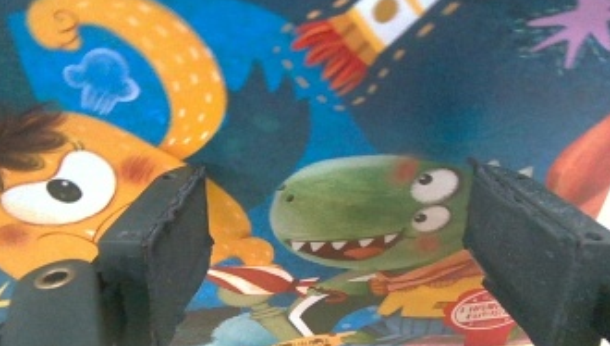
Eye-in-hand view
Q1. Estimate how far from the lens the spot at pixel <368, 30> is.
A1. about 3.7 in

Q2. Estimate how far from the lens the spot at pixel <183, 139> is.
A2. about 3.5 in

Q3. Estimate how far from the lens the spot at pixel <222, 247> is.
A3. about 4.6 in

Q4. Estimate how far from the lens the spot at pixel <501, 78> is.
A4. about 3.4 in

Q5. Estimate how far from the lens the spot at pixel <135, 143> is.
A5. about 3.5 in

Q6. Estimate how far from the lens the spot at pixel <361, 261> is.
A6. about 5.4 in

